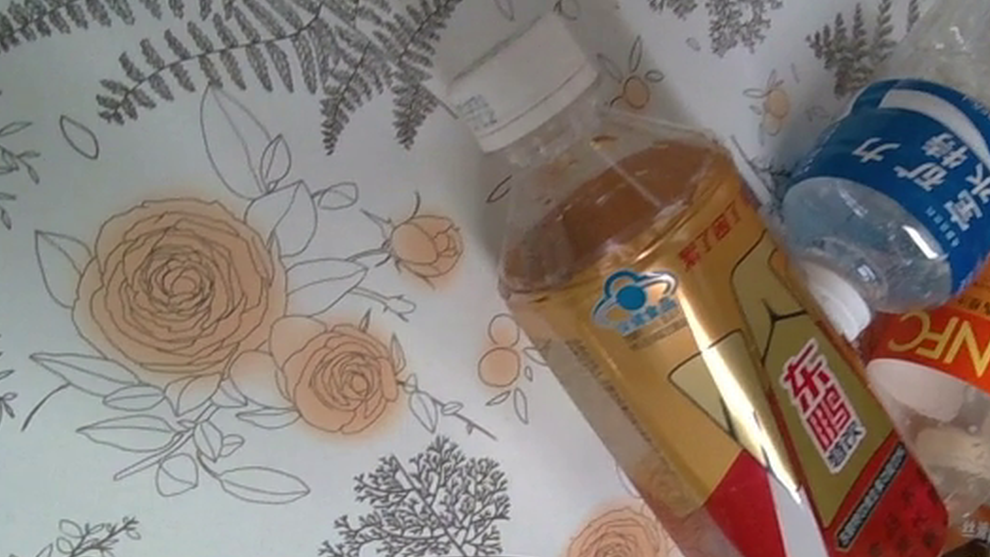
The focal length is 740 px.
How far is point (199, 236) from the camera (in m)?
0.161
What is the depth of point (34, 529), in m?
0.149
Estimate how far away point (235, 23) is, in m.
0.162
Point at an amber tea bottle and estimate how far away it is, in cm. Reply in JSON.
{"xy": [647, 280], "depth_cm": 15.2}
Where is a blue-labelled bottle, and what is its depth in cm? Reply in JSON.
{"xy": [911, 187], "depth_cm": 21.1}
